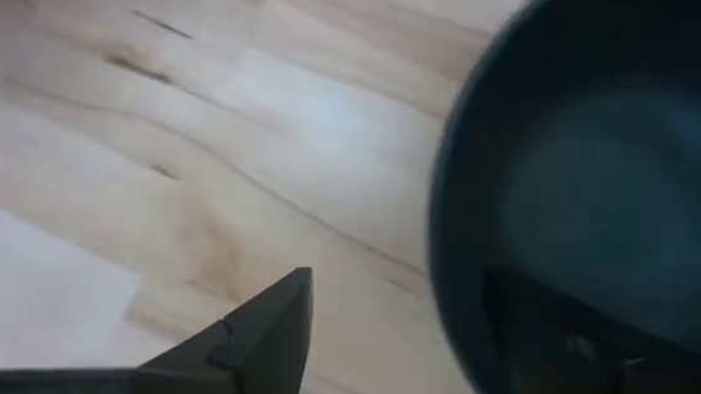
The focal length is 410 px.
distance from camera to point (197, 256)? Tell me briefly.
Depth: 176 mm.

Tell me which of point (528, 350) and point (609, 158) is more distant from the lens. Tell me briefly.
Point (609, 158), by depth.

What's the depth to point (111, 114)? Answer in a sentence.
The depth is 176 mm.

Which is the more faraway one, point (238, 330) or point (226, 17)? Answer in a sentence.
Point (226, 17) is more distant.

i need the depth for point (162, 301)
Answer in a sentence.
Its depth is about 176 mm.

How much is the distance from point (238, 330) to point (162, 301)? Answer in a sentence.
I'd say 125 mm.

